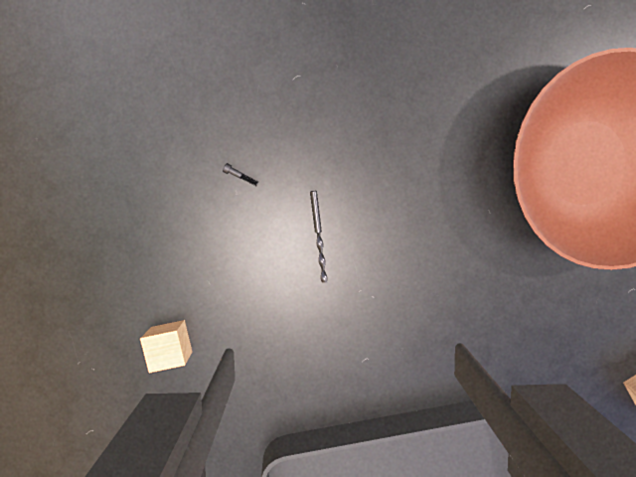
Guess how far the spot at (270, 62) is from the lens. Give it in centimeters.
approx. 43.2 cm

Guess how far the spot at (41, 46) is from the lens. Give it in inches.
approx. 16.5 in

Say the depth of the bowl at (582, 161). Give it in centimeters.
approx. 45.8 cm

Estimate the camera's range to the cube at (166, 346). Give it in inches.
approx. 16.8 in

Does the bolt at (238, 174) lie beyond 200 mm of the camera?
yep

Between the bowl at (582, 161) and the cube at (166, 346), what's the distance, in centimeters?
approx. 43.1 cm

